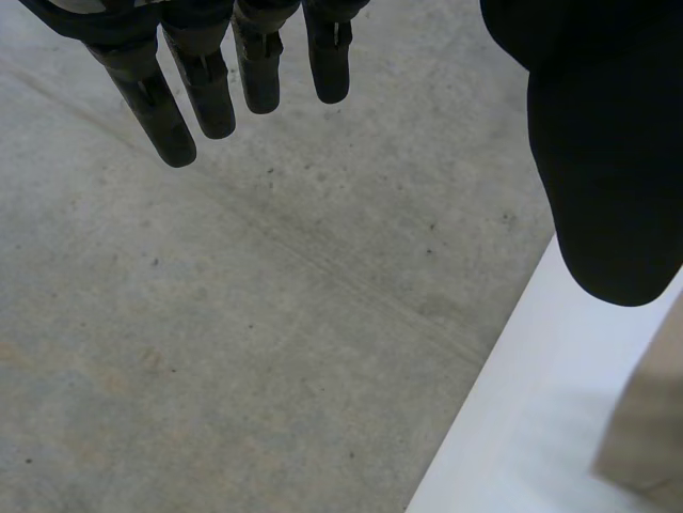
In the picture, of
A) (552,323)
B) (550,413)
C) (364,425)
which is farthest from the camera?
(364,425)

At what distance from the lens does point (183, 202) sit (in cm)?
63.5

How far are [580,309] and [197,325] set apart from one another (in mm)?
489

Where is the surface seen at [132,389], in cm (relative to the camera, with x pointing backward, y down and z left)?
(-58.2, 18.1, 29.4)

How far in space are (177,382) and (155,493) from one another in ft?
0.48

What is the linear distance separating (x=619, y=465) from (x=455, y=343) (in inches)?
13.24

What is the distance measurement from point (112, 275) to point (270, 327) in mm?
245

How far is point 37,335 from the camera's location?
0.59 metres

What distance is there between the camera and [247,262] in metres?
0.62

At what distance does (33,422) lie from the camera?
22.40 inches

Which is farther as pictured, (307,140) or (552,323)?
(307,140)

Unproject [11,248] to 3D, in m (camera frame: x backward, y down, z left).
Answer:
(-0.610, -0.017, 0.487)

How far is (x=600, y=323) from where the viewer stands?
38.9 centimetres

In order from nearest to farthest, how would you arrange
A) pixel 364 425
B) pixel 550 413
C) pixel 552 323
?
pixel 550 413 → pixel 552 323 → pixel 364 425

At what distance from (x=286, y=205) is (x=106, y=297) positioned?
29.4 cm

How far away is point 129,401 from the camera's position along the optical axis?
0.58 metres

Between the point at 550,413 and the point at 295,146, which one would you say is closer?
the point at 550,413

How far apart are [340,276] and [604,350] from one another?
354 millimetres

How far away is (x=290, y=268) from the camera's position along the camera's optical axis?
0.62m

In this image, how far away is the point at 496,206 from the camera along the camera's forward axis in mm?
655

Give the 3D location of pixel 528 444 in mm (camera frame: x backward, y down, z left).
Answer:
(-388, 171, -174)

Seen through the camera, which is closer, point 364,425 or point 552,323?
point 552,323

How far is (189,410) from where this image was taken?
1.905 ft
